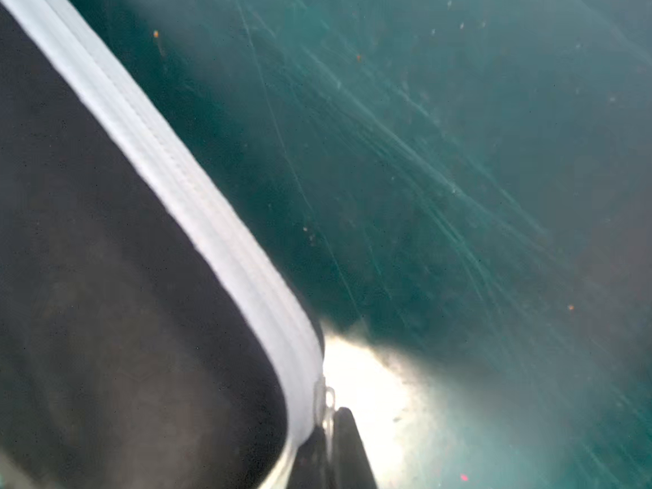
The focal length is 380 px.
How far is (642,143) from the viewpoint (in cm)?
9.4

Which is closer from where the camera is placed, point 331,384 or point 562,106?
point 562,106

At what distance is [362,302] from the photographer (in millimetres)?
116

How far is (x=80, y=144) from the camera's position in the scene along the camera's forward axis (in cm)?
9.9

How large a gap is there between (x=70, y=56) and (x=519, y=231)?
12.6cm

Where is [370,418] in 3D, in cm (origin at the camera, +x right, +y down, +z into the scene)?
(1.4, 5.1, 12.3)

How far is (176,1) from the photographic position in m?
0.109

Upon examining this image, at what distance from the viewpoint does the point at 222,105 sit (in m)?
0.112

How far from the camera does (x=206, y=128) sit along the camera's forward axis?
0.376 ft

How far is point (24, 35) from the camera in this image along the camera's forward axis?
0.096m

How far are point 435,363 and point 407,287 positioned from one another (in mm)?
23

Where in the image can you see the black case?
[42, 255]

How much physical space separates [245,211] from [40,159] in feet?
0.182

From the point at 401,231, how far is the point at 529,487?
0.266 feet

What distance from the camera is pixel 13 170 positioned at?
0.100m

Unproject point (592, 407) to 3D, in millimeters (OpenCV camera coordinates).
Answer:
(74, 42, 109)

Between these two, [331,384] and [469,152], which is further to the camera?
[331,384]
